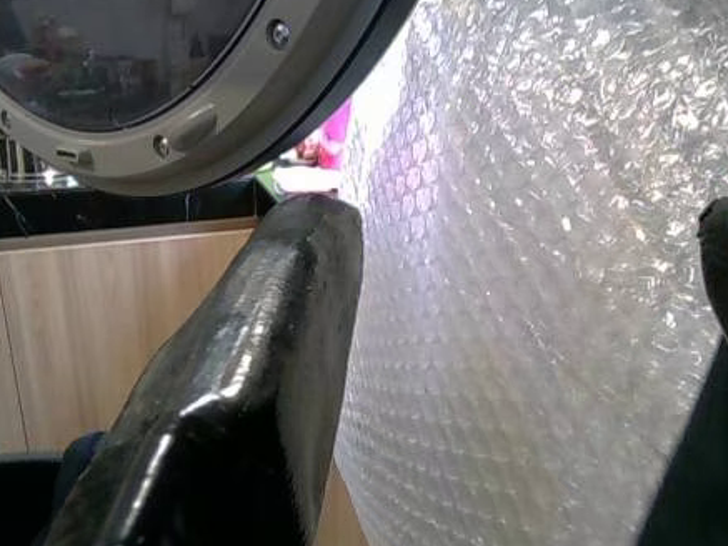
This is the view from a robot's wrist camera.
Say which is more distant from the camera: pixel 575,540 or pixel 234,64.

pixel 234,64

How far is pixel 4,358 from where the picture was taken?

36 in

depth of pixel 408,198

9 in

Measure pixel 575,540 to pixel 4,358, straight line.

36 in

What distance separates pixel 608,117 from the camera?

6 in

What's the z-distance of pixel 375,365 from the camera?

10 in

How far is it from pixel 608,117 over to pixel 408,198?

3 in

